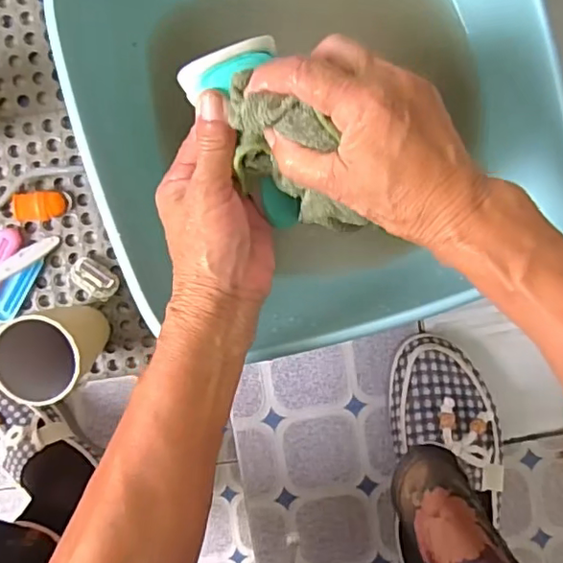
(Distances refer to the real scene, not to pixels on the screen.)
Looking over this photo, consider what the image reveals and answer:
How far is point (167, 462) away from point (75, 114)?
23.4 cm

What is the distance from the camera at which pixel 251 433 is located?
52.0 cm

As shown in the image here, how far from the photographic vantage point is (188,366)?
319 millimetres

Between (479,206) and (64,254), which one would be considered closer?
(479,206)

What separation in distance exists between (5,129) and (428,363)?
1.589 ft

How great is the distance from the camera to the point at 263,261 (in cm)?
35.3

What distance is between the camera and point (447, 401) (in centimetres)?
46.6

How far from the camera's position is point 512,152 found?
42.3cm

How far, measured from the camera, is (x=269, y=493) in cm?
52.6

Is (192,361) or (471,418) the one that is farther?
(471,418)

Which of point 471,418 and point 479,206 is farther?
point 471,418

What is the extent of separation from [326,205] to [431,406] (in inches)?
8.59

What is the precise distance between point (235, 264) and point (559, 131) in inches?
9.39

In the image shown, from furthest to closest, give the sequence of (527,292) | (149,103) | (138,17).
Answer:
(149,103) > (138,17) > (527,292)

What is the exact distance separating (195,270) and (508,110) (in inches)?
10.59

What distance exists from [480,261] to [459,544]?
13.6 cm

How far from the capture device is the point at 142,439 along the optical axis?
30.9 centimetres

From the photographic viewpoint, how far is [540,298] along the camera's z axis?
27.3 cm

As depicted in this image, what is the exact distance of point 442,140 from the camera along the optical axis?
0.943 feet

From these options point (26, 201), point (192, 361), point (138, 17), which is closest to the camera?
point (192, 361)

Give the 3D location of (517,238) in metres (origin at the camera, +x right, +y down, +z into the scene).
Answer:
(0.117, -0.022, 0.278)

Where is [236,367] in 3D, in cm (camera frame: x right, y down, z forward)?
(-2.7, 5.2, 34.3)

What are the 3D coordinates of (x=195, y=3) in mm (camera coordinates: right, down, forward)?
(-70, -227, 461)
